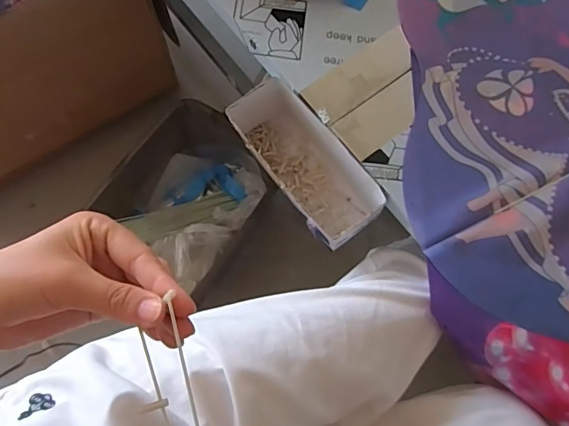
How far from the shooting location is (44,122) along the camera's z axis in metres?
0.846

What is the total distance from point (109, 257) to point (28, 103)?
2.239 feet

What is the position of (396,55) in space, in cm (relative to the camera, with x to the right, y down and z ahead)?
(14.1, -19.9, 57.7)

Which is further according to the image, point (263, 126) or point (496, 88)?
point (263, 126)

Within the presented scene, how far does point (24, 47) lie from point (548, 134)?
0.770m

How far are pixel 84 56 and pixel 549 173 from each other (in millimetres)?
734

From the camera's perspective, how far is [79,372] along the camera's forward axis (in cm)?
37.9

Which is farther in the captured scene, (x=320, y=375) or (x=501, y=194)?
(x=501, y=194)

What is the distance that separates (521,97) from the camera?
567mm

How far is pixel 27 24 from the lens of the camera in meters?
0.690

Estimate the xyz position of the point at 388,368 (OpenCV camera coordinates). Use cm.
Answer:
(10.2, 15.3, 45.8)

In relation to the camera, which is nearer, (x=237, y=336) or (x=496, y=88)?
(x=237, y=336)

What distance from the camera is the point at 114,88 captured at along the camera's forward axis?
868 mm

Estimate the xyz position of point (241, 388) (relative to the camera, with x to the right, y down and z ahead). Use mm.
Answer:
(-36, 144, 380)

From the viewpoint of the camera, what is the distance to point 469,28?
592 mm

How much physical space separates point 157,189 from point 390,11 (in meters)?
0.585

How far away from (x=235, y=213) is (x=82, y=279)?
0.649 metres

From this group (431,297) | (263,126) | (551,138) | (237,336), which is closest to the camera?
(237,336)

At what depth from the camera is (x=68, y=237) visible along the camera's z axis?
25.5 cm

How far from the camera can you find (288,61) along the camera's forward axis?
0.577 m

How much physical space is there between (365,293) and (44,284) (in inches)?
13.29

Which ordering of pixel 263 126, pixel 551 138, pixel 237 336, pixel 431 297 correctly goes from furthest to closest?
pixel 263 126, pixel 551 138, pixel 431 297, pixel 237 336

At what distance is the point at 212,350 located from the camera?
0.407m
